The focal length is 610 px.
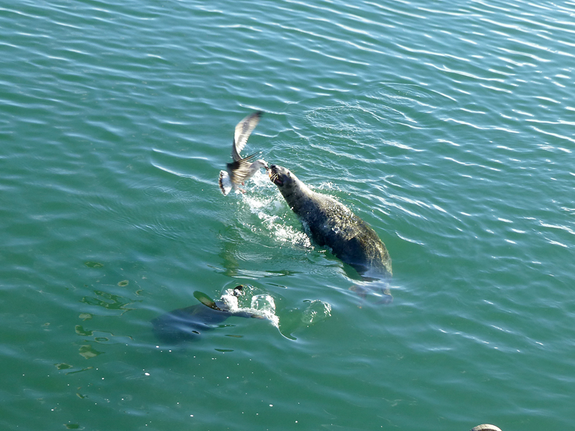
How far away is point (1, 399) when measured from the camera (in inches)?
260

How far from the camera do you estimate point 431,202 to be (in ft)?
36.4

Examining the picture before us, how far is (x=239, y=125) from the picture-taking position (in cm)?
922

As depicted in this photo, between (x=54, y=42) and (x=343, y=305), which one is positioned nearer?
(x=343, y=305)

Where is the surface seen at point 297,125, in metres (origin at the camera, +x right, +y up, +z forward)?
(0.20, 1.90, 12.77)

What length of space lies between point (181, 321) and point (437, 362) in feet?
11.0

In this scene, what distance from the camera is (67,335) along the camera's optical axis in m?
7.51

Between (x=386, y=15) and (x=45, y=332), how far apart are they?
14.6m

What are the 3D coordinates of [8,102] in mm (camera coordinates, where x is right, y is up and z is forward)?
(-5469, 2216, 11873)

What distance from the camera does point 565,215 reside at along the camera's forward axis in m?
11.1

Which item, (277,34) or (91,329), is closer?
(91,329)

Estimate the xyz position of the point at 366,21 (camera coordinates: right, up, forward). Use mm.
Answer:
(2346, 5735, 17942)

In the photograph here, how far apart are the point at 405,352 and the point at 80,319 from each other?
4.24 m

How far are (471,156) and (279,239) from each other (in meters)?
5.06

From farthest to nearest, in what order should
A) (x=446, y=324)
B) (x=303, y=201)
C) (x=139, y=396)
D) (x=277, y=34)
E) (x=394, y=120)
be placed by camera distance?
(x=277, y=34)
(x=394, y=120)
(x=303, y=201)
(x=446, y=324)
(x=139, y=396)

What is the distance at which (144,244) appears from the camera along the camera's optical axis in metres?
9.27

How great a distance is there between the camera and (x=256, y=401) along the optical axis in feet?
22.9

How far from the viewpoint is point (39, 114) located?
11.7m

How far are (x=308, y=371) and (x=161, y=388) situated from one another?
177 centimetres

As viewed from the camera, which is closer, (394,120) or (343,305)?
(343,305)

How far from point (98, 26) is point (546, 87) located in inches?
453

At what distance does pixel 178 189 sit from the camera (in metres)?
10.6

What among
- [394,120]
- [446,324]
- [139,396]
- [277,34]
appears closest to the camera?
[139,396]
